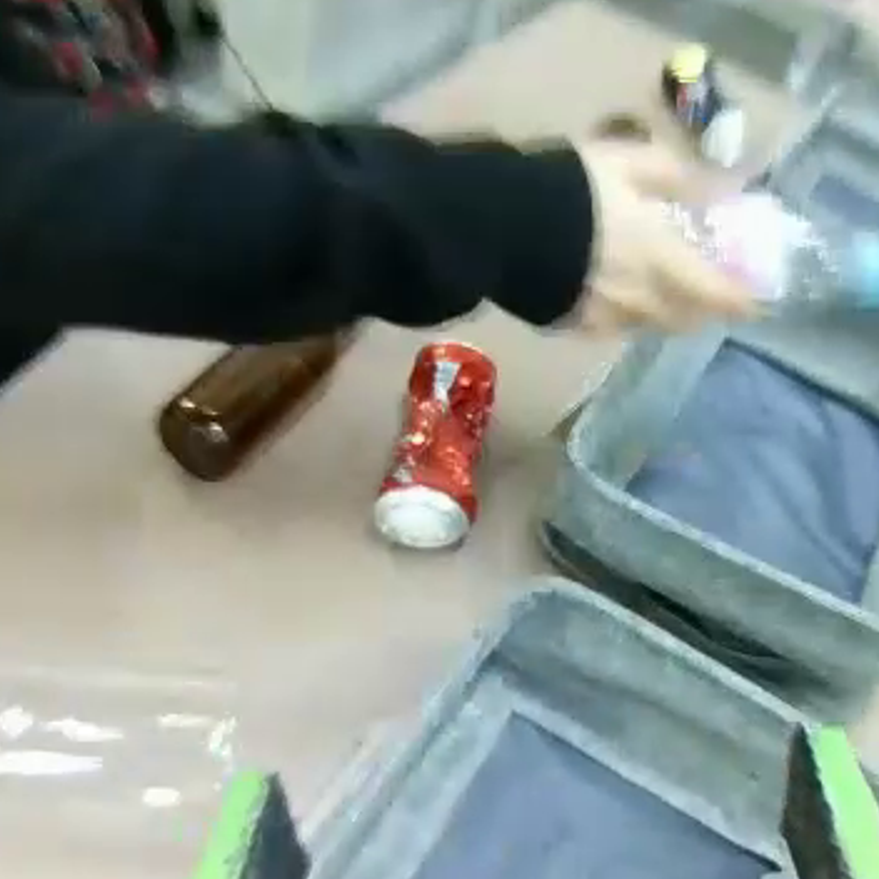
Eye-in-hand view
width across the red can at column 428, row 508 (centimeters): 4.7
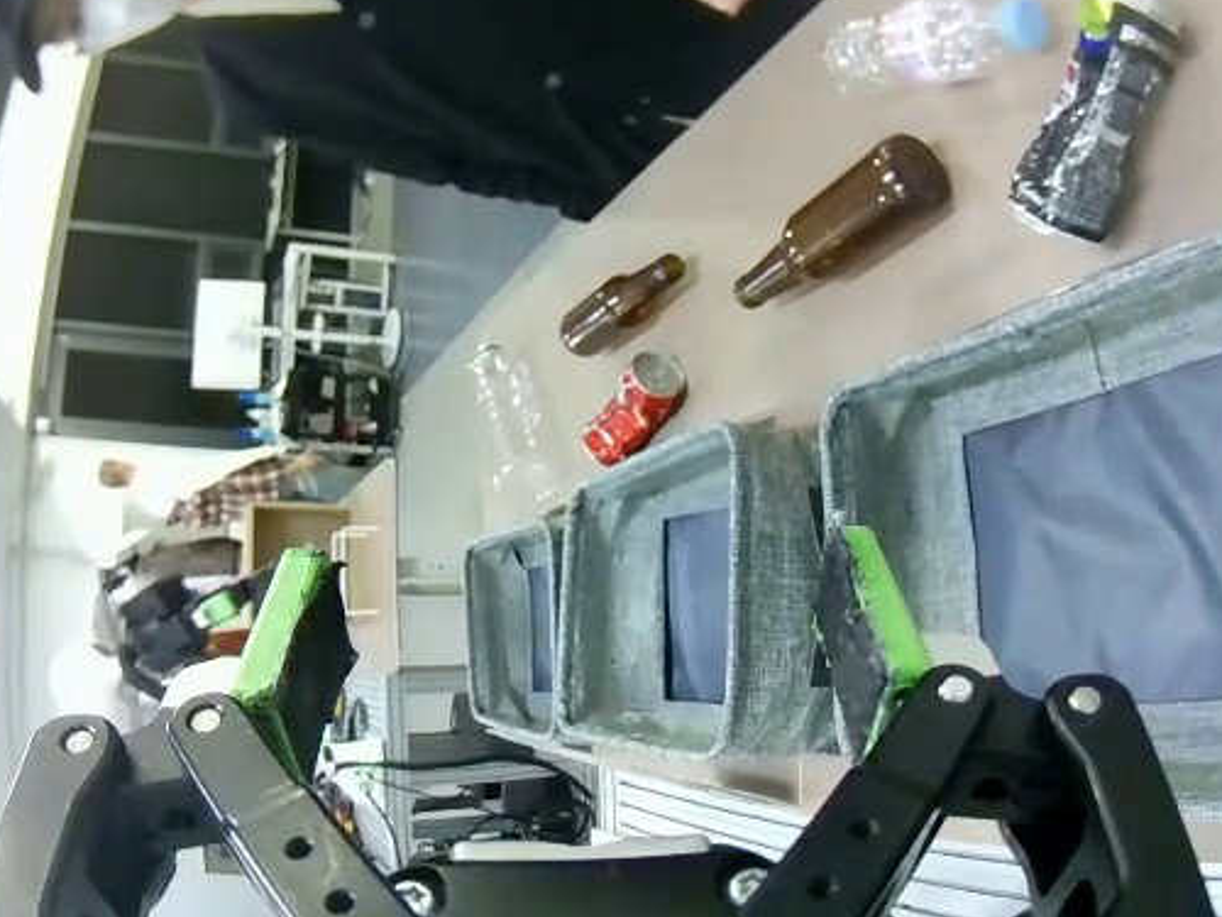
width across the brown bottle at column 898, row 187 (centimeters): 4.9
